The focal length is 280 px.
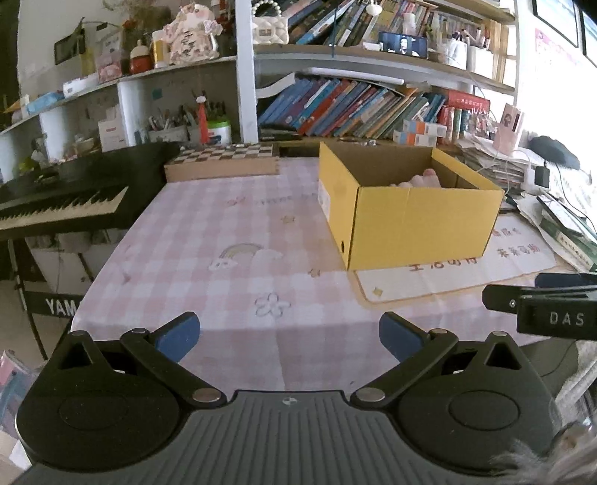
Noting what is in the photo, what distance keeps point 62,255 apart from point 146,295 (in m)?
1.05

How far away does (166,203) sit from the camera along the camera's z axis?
54.3 cm

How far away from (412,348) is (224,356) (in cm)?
25.8

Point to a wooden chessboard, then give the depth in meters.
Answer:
(222, 162), 0.627 meters

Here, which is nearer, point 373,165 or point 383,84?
point 373,165

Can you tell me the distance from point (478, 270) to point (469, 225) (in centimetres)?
7.5

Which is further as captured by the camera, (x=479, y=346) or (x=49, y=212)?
(x=49, y=212)

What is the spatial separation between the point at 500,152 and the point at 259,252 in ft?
2.65

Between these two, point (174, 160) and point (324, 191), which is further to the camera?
point (174, 160)

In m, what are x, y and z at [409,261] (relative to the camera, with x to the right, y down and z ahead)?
(0.168, 0.019, 0.360)

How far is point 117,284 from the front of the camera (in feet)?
1.11

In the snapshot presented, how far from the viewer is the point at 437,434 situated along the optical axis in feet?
0.14

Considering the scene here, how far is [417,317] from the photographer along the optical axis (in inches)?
11.48

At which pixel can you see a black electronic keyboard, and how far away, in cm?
(63,202), 56.8 cm

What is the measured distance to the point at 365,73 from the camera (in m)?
0.69

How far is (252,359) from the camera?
30.7 centimetres

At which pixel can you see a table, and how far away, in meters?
(209, 239), 0.427 meters

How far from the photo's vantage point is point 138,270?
36.3 cm

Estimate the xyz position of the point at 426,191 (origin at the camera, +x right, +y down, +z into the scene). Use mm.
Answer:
(163, -66, 296)

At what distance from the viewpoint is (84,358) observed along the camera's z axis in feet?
0.23
